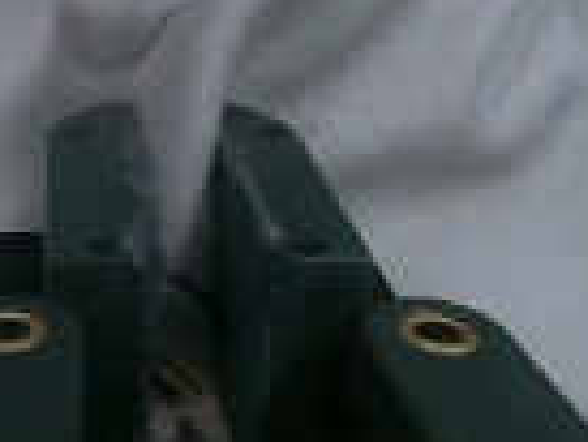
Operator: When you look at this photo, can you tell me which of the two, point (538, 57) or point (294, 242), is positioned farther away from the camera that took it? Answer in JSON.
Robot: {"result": "point (538, 57)"}
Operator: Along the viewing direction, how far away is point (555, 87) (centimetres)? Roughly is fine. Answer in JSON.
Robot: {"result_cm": 19}
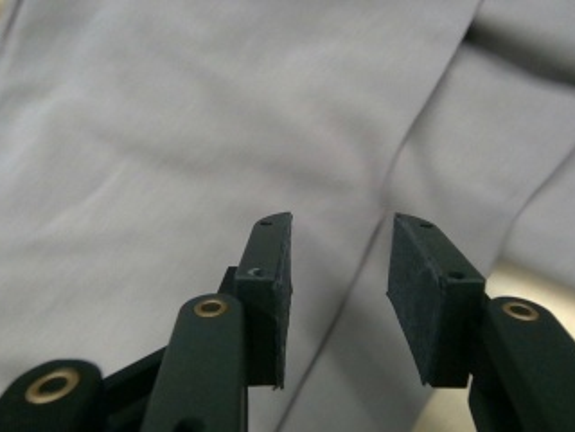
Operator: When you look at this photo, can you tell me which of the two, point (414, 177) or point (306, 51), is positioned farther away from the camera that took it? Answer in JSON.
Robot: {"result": "point (306, 51)"}
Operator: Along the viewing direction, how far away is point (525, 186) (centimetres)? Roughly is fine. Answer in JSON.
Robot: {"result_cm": 14}
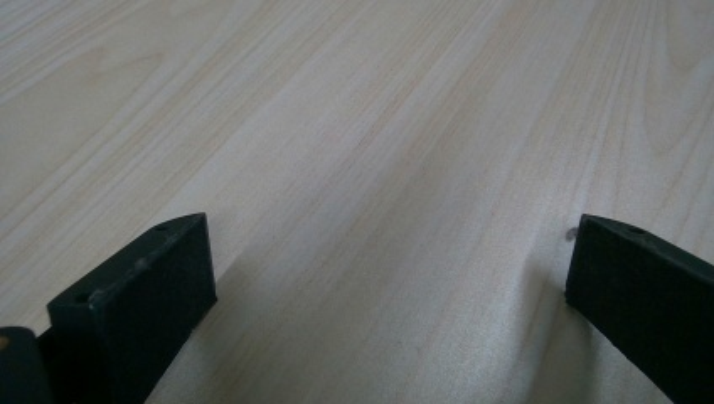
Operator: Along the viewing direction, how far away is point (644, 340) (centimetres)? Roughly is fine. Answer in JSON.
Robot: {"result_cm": 7}
